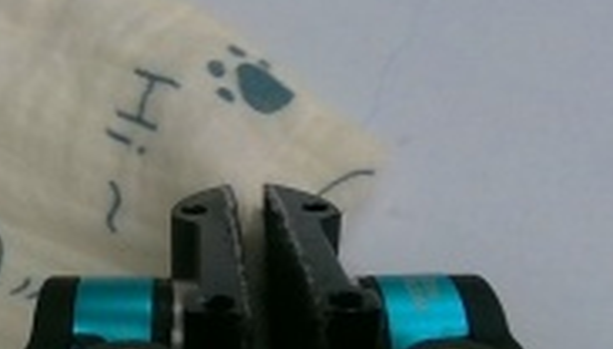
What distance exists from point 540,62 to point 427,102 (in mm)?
28

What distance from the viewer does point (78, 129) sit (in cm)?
11.6

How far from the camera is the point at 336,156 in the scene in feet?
0.404

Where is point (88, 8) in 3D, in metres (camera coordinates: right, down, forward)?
(-0.041, -0.031, 0.133)

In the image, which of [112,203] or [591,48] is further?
[591,48]

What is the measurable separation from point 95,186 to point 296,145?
3.3cm

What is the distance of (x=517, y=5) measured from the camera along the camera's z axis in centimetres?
16.5

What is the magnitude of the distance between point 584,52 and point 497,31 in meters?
0.018

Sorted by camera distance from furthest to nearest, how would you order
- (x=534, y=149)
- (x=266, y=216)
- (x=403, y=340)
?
(x=534, y=149) → (x=266, y=216) → (x=403, y=340)

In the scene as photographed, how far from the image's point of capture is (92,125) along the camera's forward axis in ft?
0.384

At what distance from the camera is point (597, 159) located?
0.480 ft

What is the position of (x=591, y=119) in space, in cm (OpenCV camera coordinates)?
(5.3, -1.0, 15.2)

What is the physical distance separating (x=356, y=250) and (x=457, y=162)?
1.28 inches

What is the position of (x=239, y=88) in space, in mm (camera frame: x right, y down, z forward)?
(-12, -15, 126)

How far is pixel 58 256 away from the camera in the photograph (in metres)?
0.104

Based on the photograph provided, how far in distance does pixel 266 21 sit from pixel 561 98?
0.059 meters

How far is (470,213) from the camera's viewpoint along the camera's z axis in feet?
0.439

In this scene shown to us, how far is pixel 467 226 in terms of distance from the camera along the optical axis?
5.20 inches

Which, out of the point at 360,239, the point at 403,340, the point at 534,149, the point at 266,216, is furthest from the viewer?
the point at 534,149

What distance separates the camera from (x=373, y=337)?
78mm

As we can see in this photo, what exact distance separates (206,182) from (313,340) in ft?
0.128

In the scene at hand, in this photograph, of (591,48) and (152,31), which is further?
(591,48)

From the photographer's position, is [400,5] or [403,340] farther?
[400,5]
